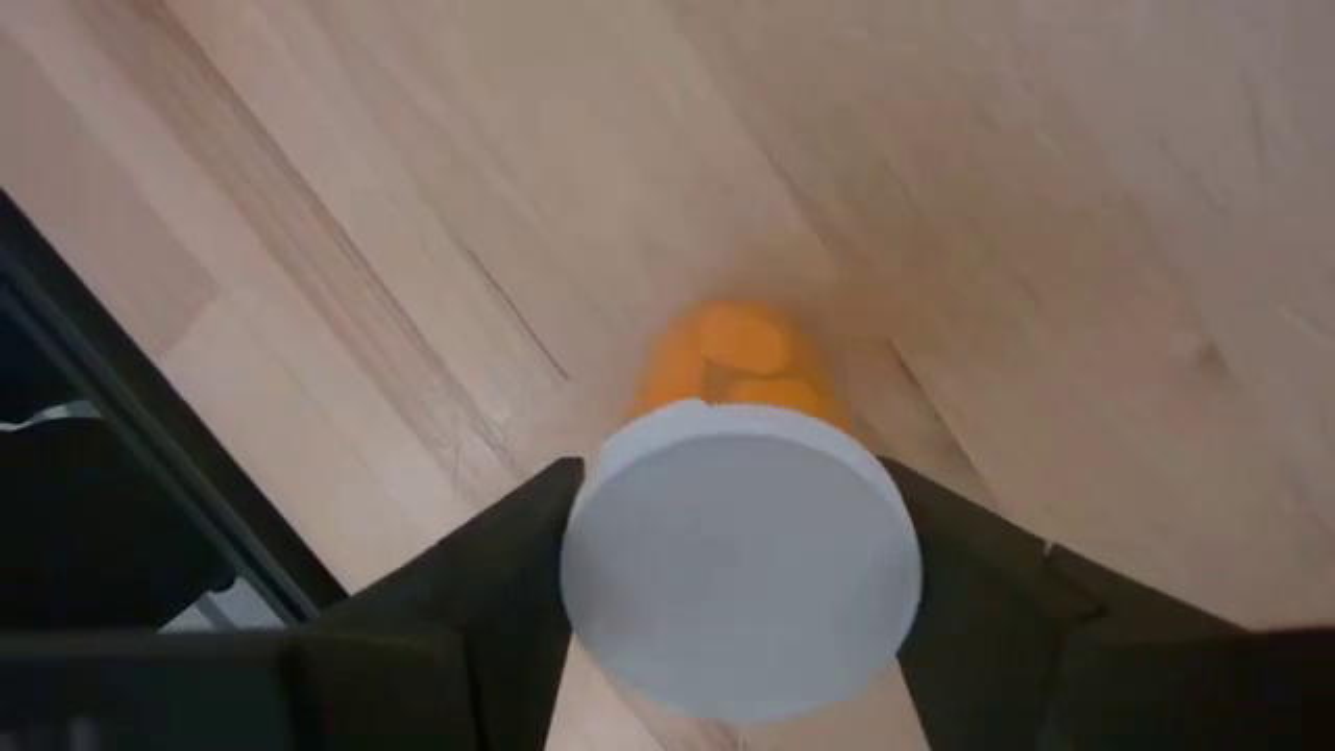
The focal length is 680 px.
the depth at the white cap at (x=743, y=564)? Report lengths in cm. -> 8.5 centimetres
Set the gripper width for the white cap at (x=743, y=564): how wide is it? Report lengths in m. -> 0.043 metres
